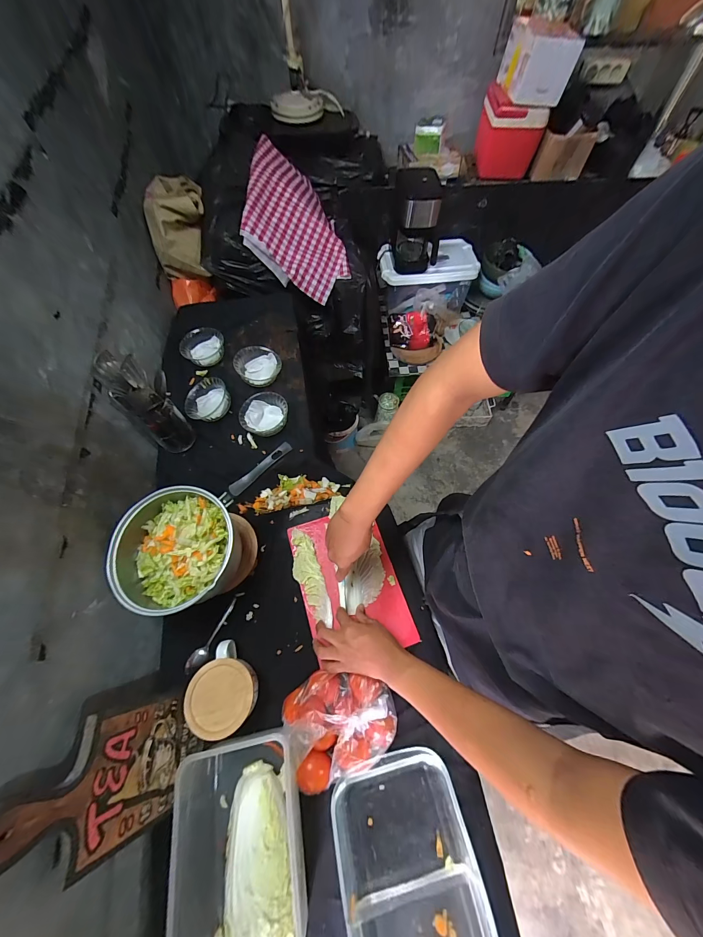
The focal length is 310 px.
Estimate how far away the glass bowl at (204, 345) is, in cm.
80.6
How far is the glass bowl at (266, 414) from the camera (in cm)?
72.1
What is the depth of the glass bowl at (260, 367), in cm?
77.5
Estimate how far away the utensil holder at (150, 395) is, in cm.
62.3
